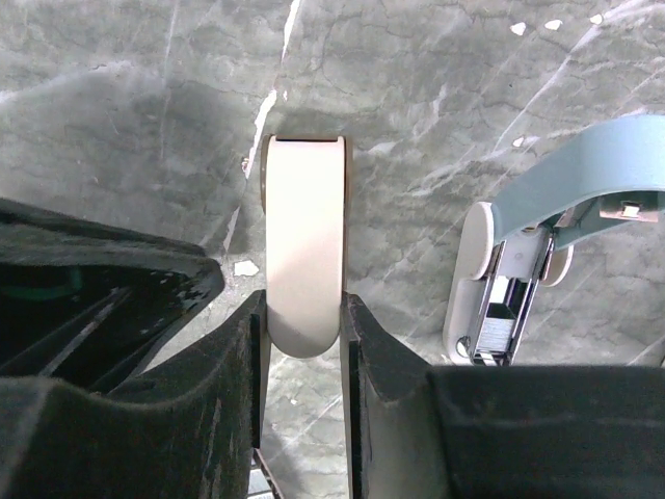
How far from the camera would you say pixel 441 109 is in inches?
5.89

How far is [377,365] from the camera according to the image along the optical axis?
0.09 meters

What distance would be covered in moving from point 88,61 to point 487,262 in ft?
0.47

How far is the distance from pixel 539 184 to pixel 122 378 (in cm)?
12.1

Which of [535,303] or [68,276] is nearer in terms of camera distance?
[68,276]

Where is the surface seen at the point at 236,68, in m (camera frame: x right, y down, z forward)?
(-0.031, -0.059, 0.146)

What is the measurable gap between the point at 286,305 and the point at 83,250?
0.176 feet

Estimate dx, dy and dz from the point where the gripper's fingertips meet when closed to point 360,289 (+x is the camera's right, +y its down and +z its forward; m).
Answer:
(0.018, -0.003, 0.021)

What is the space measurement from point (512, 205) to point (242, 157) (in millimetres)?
88

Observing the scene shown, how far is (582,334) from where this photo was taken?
0.18 metres

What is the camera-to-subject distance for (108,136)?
0.499 feet

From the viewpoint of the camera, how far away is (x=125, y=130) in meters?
0.15

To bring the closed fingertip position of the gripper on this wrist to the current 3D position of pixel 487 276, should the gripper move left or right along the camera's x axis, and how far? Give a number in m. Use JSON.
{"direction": "right", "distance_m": 0.059}

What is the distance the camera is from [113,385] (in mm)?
120

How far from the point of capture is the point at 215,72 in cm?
14.6

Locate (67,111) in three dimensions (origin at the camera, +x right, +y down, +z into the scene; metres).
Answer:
(-0.090, -0.047, 0.149)

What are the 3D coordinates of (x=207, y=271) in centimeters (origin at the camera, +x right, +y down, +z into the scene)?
(-3.7, 0.7, 13.2)

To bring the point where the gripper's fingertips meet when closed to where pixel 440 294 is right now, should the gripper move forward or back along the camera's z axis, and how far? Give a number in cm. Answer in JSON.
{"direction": "forward", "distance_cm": 2.1}

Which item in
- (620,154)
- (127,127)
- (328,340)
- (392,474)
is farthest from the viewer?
(127,127)

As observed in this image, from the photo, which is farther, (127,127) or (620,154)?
(127,127)

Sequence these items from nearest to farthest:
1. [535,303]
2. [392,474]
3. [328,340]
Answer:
[392,474] → [328,340] → [535,303]

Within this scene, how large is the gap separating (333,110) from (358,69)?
15 mm

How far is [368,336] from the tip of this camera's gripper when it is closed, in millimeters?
49

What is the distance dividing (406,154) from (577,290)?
8.3 cm

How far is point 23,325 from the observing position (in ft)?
0.32

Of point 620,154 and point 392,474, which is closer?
point 392,474

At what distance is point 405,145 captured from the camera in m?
0.15
